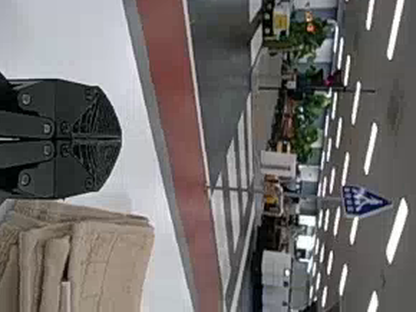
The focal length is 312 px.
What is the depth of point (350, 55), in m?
10.213
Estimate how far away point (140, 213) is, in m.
0.448
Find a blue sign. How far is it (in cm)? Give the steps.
Position in the image: (363, 200)
Edge pixels: (343, 201), (389, 201)
Span in pixels = 389 − 343 = 46 px
True span ≈ 46.1 cm
Depth = focal length × true span ÷ span in pixels = 312 × 46.1 ÷ 46 = 312.7 cm
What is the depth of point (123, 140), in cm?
39.4
